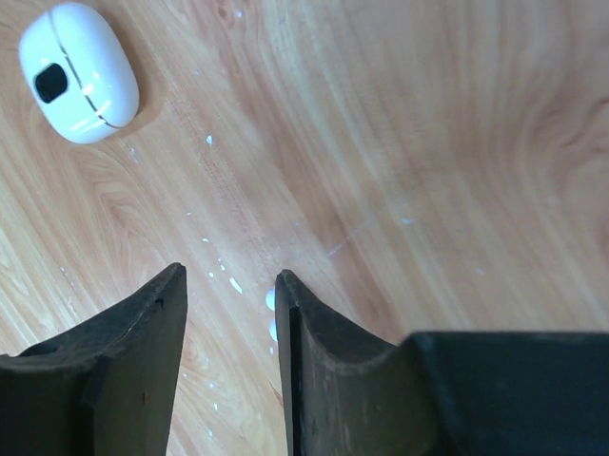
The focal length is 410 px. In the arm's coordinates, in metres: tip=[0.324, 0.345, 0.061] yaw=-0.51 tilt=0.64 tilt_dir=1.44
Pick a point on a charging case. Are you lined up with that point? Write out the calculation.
Charging case: at (74, 66)
Where the gripper would land if lowered straight down: (259, 239)
Gap right in the picture ≈ -0.068 m
Gap up in the picture ≈ 0.076 m
Picture right, in the arm's axes = (cos(yaw), sin(yaw)) = (cos(-0.51), sin(-0.51)) = (0.873, -0.488)
Picture up, in the arm's axes = (-sin(yaw), cos(yaw)) = (0.488, 0.873)
Move = gap right * picture right + gap up * picture up = -0.068 * (0.873, -0.488) + 0.076 * (0.488, 0.873) = (-0.022, 0.100) m
Goal = tip + move = (0.324, 0.345) + (-0.022, 0.100) = (0.302, 0.445) m
Distance to move = sqrt((-0.022)^2 + 0.100^2) = 0.102 m
Lined up (within 0.02 m)? 0.102 >= 0.02, so no
